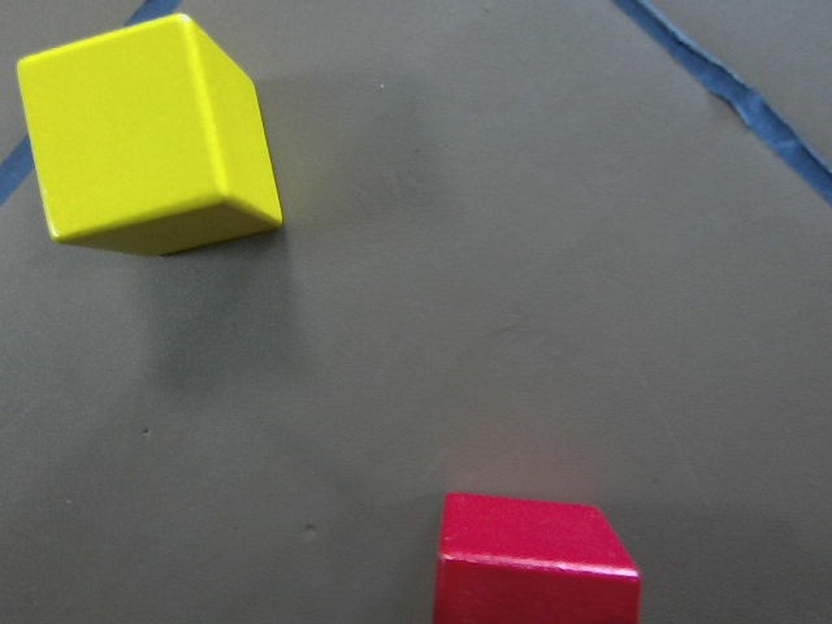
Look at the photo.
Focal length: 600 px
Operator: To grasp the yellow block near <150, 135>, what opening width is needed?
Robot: 6.7cm
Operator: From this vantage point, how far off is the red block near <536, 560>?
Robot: 14.8cm
